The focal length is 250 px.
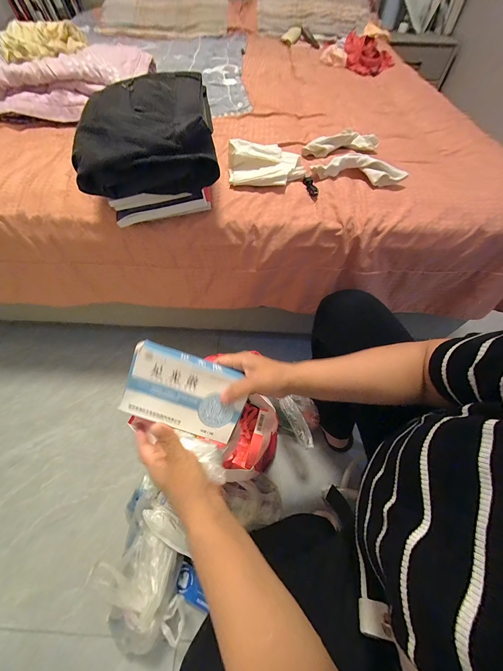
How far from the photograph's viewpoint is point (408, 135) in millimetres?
681

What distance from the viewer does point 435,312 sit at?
62.3 cm

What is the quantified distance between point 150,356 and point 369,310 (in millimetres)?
408

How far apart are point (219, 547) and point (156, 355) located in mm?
220

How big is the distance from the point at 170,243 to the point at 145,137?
17.8 cm

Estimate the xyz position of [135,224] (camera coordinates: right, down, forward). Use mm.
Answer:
(-230, -218, 488)

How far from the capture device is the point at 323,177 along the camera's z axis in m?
0.55

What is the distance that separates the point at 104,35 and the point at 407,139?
1959mm

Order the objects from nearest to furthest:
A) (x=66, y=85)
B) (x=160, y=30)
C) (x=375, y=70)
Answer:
(x=66, y=85)
(x=375, y=70)
(x=160, y=30)

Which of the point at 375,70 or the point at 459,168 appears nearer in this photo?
the point at 459,168

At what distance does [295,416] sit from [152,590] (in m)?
0.42

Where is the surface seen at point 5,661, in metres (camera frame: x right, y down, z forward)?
(-0.506, 0.671, 0.509)

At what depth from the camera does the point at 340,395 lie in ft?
1.19

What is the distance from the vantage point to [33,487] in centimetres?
67.4

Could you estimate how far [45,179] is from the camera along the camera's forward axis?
21.33 inches

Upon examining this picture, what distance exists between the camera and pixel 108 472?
0.70 meters

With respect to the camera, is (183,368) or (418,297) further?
(418,297)

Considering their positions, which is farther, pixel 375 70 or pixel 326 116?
pixel 375 70

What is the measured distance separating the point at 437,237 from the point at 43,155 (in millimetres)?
910

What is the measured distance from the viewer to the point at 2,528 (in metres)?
0.62

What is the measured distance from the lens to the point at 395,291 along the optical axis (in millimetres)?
589

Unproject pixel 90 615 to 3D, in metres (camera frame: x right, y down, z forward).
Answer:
(-0.353, 0.613, 0.541)

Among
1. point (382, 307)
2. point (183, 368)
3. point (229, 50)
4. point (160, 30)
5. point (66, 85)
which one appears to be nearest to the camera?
point (183, 368)
